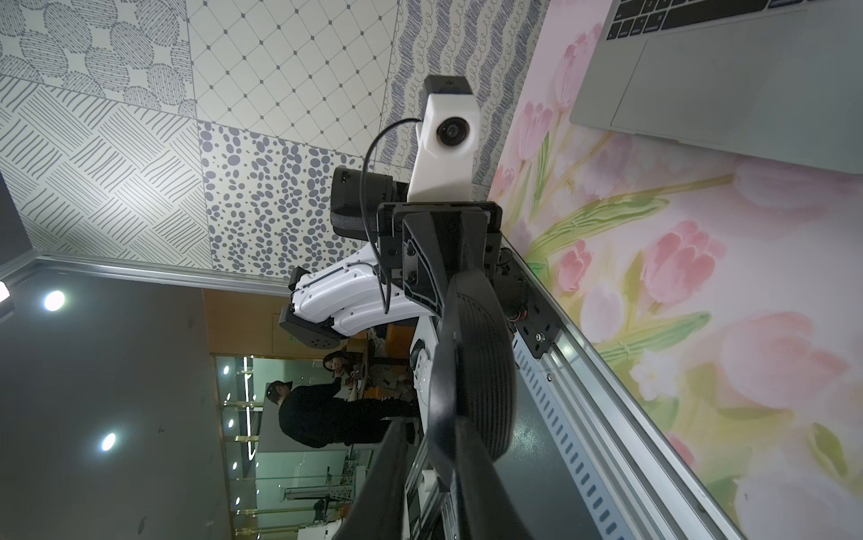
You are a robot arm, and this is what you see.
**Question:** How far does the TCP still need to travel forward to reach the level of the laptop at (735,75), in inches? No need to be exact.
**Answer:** 9

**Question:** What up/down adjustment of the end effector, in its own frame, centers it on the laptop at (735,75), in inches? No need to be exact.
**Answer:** 4 up

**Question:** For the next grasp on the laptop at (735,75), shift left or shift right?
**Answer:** right

